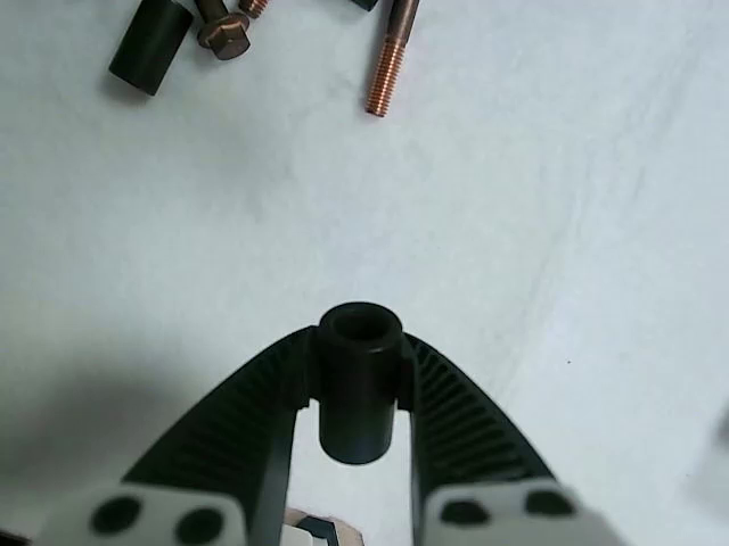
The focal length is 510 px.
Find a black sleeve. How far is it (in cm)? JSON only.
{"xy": [358, 398], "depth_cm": 13.1}
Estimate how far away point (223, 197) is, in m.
0.211
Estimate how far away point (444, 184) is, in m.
0.218
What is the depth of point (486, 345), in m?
0.231
